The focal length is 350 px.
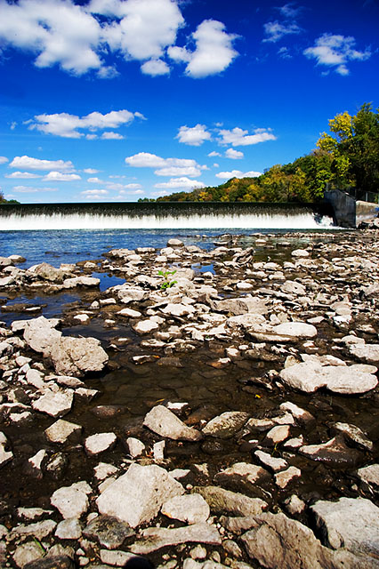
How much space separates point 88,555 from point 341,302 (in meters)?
6.82

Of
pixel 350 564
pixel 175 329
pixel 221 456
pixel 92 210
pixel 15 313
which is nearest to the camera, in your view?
pixel 350 564

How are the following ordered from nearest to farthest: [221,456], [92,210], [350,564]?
[350,564]
[221,456]
[92,210]

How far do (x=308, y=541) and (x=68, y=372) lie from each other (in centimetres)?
335

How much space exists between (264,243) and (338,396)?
1825 cm

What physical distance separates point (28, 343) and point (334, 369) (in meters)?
4.41

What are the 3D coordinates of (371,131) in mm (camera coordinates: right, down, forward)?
(24715, -20848, 47438)

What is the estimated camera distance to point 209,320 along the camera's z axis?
662 centimetres

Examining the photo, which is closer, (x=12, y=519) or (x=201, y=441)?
(x=12, y=519)

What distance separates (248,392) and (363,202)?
1438 inches

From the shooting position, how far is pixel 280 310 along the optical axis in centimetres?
733

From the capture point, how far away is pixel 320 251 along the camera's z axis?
709 inches

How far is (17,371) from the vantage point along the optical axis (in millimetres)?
4680

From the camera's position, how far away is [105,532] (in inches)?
92.4

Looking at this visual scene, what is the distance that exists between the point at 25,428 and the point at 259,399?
258cm

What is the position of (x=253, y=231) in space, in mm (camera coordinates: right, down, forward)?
(5681, -4728, 31188)

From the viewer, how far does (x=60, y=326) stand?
6.62m

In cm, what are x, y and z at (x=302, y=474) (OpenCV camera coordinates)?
(95, 161, 296)

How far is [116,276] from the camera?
11836 mm

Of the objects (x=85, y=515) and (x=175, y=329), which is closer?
(x=85, y=515)

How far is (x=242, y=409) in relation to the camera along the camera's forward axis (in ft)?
13.0

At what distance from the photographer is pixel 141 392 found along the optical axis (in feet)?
14.3
